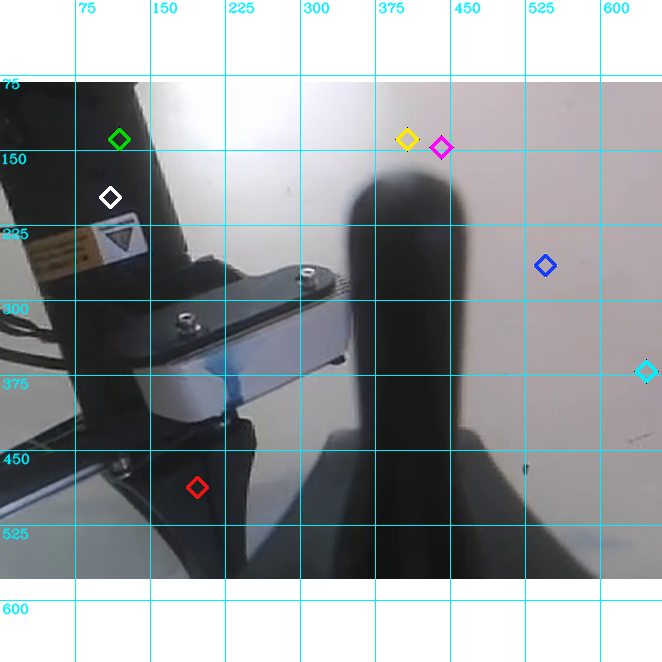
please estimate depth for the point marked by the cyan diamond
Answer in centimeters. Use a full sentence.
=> By my estimate, the point marked by the cyan diamond is 46.6cm from the camera.
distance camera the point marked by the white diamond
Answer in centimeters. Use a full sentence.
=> The z-distance from the camera to the point marked by the white diamond is 29.8cm.
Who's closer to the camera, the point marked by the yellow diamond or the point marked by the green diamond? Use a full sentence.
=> Of the point marked by the yellow diamond and the point marked by the green diamond, nearest the camera position is the point marked by the green diamond.
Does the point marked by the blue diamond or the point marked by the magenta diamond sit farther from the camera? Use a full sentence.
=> Of the point marked by the blue diamond and the point marked by the magenta diamond, the more distant from the viewpoint is the point marked by the magenta diamond.
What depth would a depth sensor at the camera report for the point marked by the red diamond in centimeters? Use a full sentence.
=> The estimated depth of the point marked by the red diamond from the camera is 32.3cm.
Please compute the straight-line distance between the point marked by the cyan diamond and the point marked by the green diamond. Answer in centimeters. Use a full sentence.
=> The distance of the point marked by the cyan diamond from the point marked by the green diamond is about 32.2cm.
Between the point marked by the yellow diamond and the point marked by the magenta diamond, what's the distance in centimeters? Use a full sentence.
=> The actual distance between the point marked by the yellow diamond and the point marked by the magenta diamond is close to 2.9cm.
